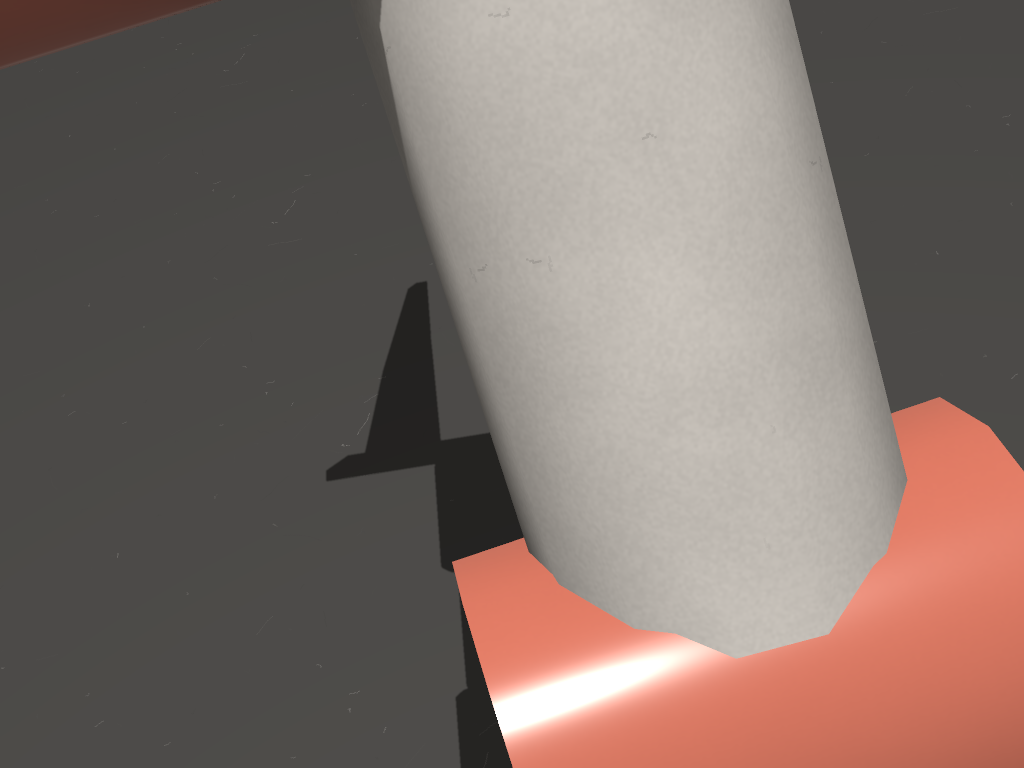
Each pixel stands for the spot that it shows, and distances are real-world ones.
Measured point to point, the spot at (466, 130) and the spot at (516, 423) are 3.8 cm apart.
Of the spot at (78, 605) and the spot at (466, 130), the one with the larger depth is the spot at (78, 605).
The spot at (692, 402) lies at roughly 16.5 cm from the camera.
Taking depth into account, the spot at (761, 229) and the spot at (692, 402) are 2.2 cm apart.
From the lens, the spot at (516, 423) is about 17.7 cm away.
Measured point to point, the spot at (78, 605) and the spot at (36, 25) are 39.9 cm apart.
